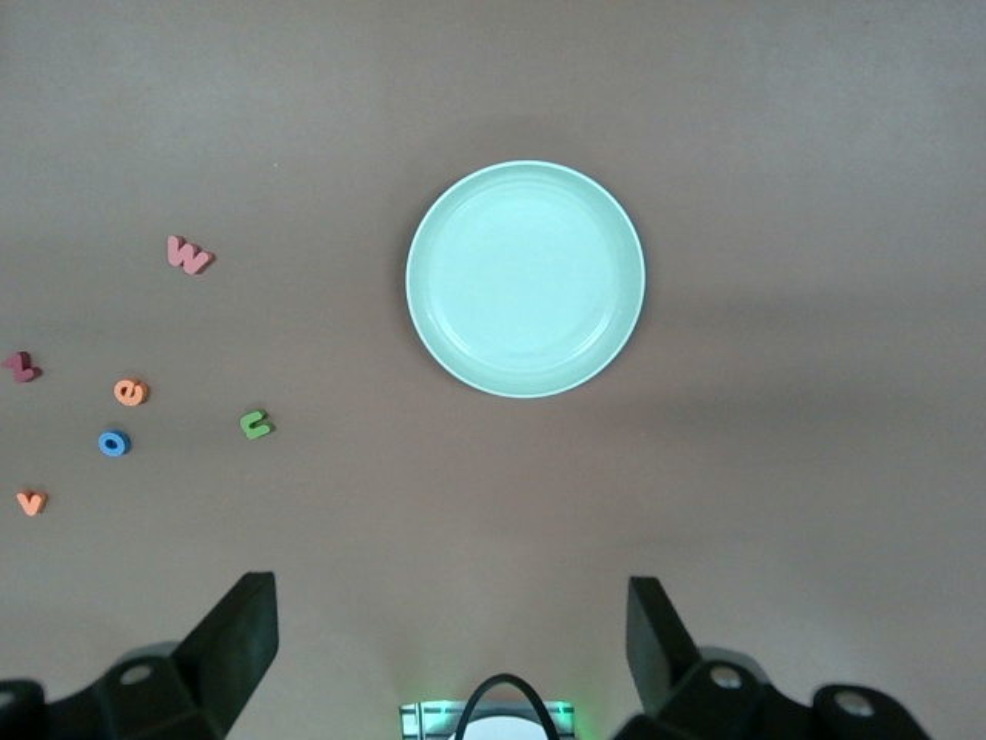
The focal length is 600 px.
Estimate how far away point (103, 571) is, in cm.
61.8
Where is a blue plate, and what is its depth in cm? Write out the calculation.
Location: (526, 261)
Edges: (407, 279), (644, 279)
Apparent size = 644 - 407 = 237 px
Real size ≈ 19.8 cm
Distance from the camera = focal length · real size / apparent size = 600 · 19.8 / 237 = 50.1 cm
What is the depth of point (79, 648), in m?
0.649
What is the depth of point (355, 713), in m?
0.674
